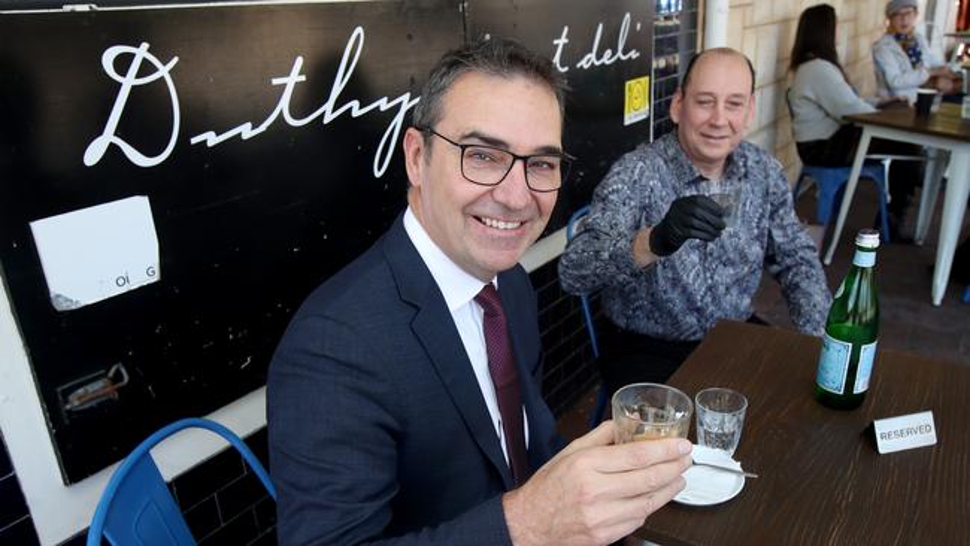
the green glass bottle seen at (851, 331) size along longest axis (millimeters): 257
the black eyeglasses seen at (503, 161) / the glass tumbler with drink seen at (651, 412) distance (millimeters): 357
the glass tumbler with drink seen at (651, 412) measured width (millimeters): 65
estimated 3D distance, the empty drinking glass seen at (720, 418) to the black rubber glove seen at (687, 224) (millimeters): 381
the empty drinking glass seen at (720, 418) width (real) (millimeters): 62
